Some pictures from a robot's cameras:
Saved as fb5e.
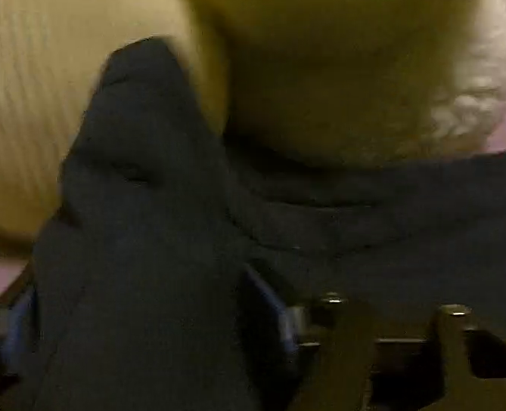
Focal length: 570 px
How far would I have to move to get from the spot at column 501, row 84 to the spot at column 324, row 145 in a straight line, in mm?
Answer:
It comes to 89 mm.
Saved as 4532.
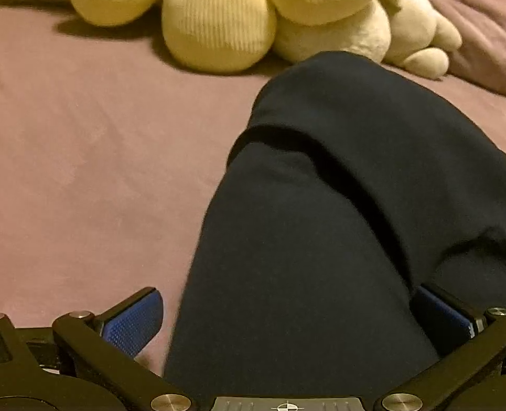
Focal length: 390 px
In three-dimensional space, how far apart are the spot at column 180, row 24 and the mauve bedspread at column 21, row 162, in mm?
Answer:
Somewhere around 265 mm.
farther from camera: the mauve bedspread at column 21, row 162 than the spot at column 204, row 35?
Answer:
No.
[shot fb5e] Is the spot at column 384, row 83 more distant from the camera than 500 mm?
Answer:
No.
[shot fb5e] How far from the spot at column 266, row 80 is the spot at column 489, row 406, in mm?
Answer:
Close to 172 mm.
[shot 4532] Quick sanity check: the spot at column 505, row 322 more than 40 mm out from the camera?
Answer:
Yes.
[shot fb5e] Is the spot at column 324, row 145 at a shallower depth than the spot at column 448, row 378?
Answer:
No.
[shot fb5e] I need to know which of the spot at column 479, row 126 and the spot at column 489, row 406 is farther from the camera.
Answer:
The spot at column 479, row 126 is the farther one.
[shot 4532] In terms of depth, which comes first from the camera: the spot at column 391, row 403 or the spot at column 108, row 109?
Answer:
the spot at column 391, row 403
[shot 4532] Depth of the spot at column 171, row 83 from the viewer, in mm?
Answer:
About 412 mm from the camera.
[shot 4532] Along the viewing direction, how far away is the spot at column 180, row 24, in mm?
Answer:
The camera is 434 mm from the spot at column 180, row 24.
